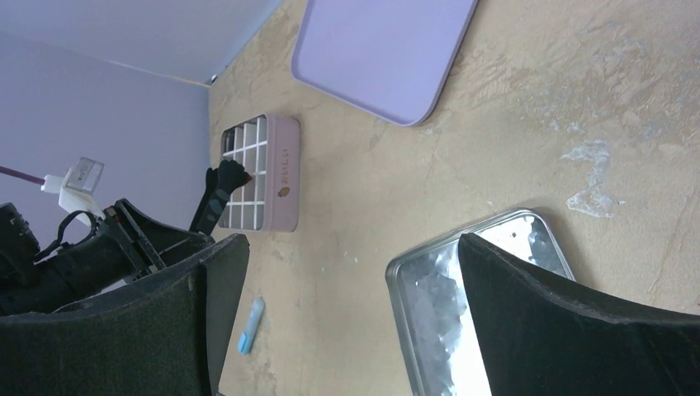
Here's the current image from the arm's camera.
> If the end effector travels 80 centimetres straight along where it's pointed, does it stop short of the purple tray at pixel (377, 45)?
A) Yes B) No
B
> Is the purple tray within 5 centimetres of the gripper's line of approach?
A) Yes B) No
B
